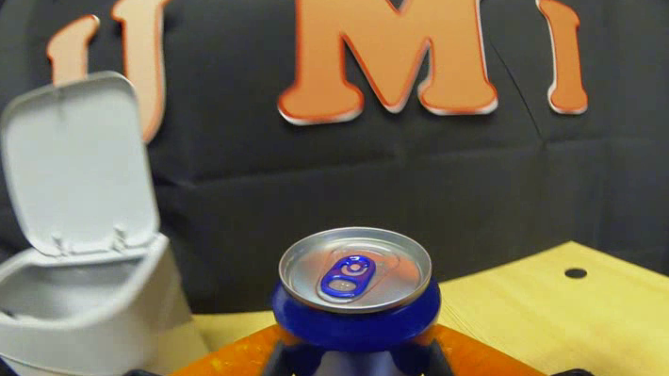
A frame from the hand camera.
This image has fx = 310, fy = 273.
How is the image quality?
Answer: The scene is fairly well lit, but the image is a bit soft and grainy.
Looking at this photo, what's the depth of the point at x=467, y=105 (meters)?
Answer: 0.472
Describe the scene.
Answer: A blue can with a silver top and a blue pull tab is in the foreground, with orange parts on either side of it. To the left is a white container with its lid open, and a light wooden board with a dark round hole is on the right. Behind them hangs a black backdrop with large orange letters.
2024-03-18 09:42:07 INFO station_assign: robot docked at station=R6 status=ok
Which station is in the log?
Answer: Station R6
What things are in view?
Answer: Blue can, white open-lidded container, wooden board, black backdrop, orange letters, orange gripper parts
